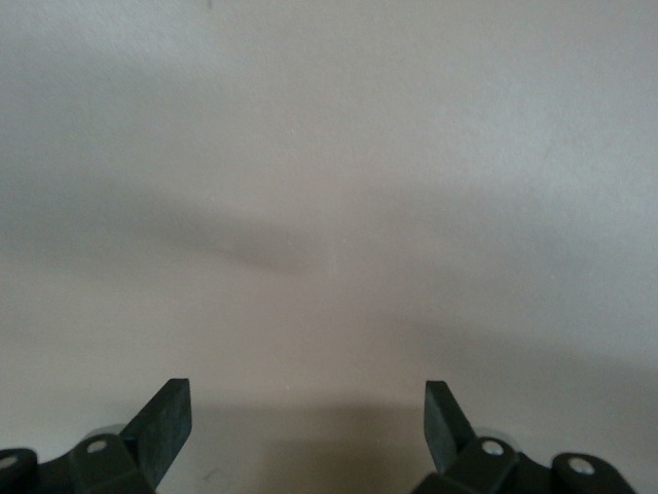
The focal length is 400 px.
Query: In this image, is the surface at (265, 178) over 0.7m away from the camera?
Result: no
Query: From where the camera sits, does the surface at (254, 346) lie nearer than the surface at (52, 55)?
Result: no
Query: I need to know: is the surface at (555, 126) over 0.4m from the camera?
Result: no
